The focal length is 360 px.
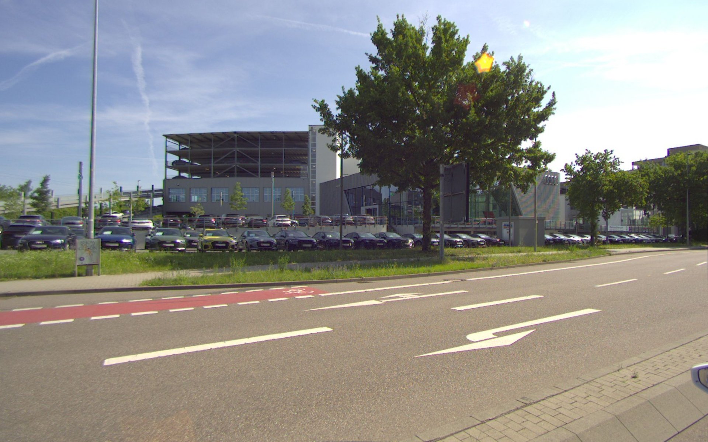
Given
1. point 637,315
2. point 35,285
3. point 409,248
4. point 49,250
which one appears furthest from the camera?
point 409,248

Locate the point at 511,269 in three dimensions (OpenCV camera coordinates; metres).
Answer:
(6.43, 1.83, 15.07)

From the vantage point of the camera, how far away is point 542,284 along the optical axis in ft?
33.7

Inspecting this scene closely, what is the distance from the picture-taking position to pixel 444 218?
1778cm

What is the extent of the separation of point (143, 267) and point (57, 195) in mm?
56957

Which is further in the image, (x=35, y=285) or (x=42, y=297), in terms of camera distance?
(x=35, y=285)

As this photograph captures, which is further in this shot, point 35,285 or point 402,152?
point 402,152

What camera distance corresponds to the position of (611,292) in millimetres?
8840

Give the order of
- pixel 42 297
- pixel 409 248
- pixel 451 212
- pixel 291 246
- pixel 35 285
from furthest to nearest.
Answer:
pixel 409 248, pixel 291 246, pixel 451 212, pixel 35 285, pixel 42 297

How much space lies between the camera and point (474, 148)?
794 inches

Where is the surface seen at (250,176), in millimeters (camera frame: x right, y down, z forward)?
(-23362, -9886, 79770)

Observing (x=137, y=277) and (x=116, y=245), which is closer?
(x=137, y=277)

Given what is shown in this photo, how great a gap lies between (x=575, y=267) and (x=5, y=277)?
68.5 ft

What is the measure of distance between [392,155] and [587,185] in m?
21.9

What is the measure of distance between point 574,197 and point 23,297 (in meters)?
40.3

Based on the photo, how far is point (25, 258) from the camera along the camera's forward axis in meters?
13.0

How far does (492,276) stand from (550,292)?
12.2 feet

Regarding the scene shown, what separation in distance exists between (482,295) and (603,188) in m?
30.0

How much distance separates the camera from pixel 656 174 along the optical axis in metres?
42.3

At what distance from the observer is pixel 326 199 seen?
74786 millimetres

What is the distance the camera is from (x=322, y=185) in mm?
76542

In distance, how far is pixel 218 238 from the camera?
67.1 ft

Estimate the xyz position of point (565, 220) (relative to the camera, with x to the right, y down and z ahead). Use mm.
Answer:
(41606, -541, 72521)
